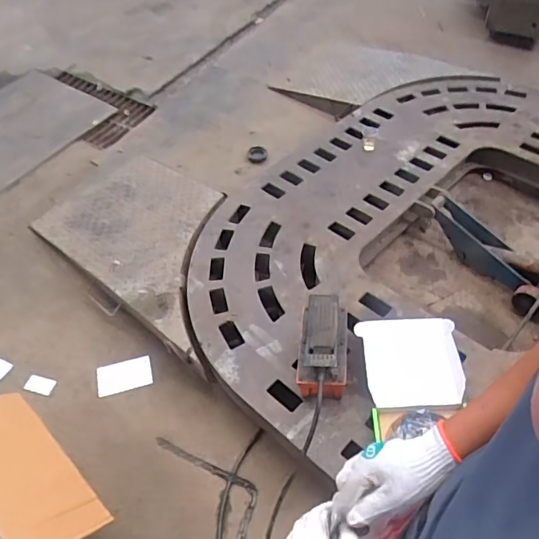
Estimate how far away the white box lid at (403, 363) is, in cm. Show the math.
Endpoints: (365, 363), (462, 363)
Actual size ≈ 27.8 cm
Size in the image = 462 − 365 = 97 px
Focal length ≈ 480 px
Distance from the camera = focal length × actual size ÷ size in the image = 480 × 27.8 ÷ 97 = 137.6 cm
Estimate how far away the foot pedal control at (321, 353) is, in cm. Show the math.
Endpoints: (328, 294), (323, 397)
Actual size ≈ 29.7 cm
Size in the image = √((328 − 323)² + (397 − 294)²) = 103 px
Distance from the camera = focal length × actual size ÷ size in the image = 480 × 29.7 ÷ 103 = 138.4 cm
